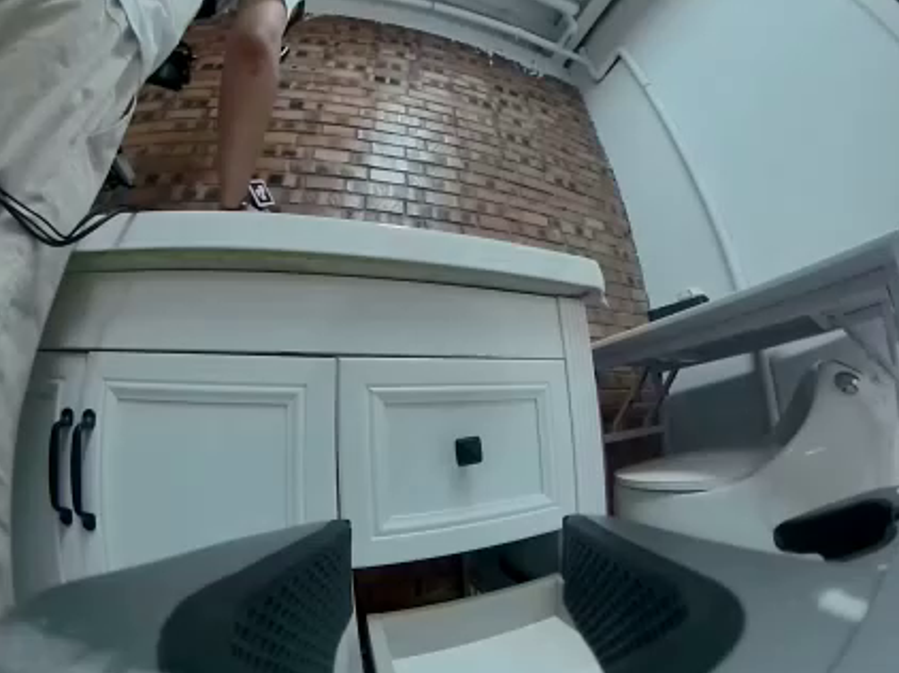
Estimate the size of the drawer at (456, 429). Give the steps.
Physical size ≈ 21.6 cm
Edges: (456, 360), (456, 552)
Size in pixels = 552 - 360 = 192 px
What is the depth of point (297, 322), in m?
0.325
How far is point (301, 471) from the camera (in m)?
0.294
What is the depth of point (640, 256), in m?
1.111
